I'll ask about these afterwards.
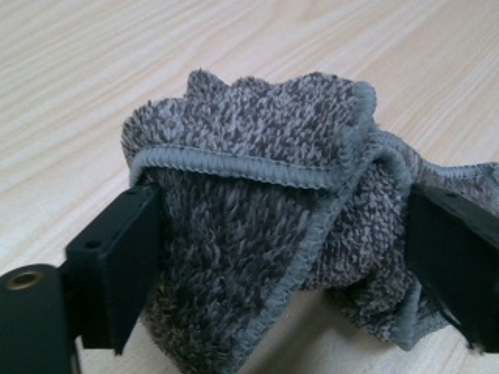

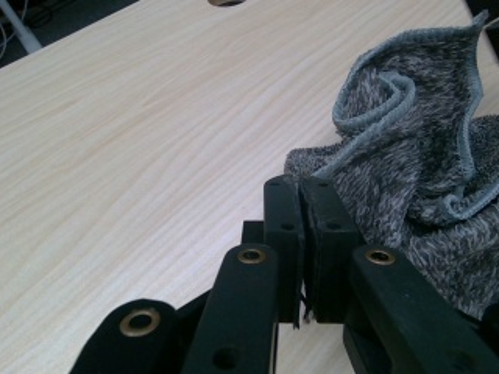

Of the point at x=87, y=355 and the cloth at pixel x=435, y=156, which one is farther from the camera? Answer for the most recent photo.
the cloth at pixel x=435, y=156

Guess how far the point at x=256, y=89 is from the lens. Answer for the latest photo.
11.2 in

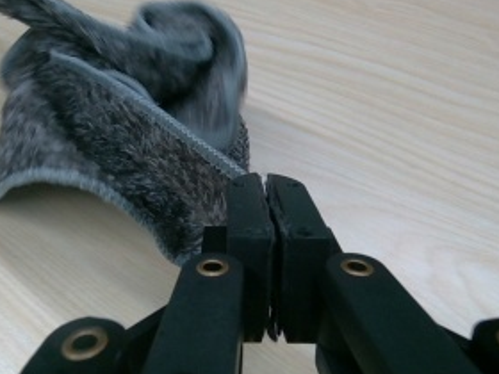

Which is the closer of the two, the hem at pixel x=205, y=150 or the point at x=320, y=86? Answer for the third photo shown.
the hem at pixel x=205, y=150

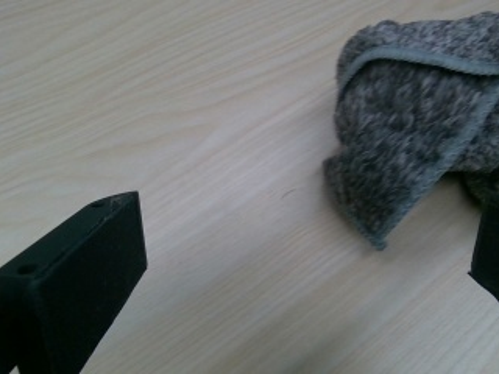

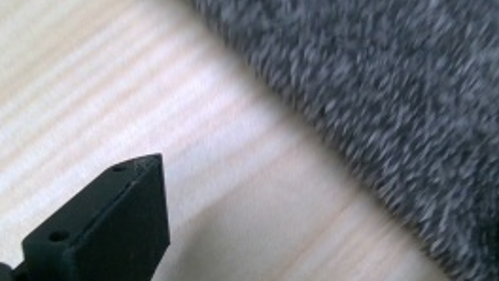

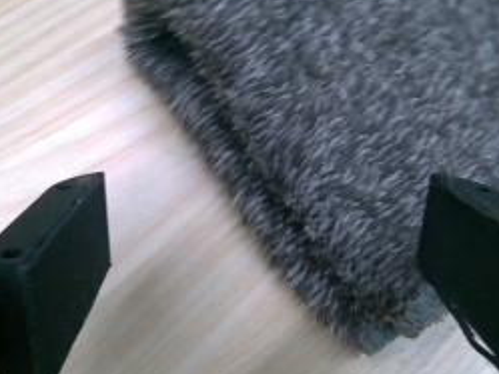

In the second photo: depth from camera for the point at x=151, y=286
7.7 in

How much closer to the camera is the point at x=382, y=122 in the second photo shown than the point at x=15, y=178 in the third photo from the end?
1.3 in

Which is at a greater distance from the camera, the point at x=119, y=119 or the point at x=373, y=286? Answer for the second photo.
the point at x=119, y=119

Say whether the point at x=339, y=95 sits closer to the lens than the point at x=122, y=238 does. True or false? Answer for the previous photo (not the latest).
false

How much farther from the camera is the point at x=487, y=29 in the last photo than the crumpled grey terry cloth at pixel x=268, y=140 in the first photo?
2.0 in

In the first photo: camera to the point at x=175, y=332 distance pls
3.8 in

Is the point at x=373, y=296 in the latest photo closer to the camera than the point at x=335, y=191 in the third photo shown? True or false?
true

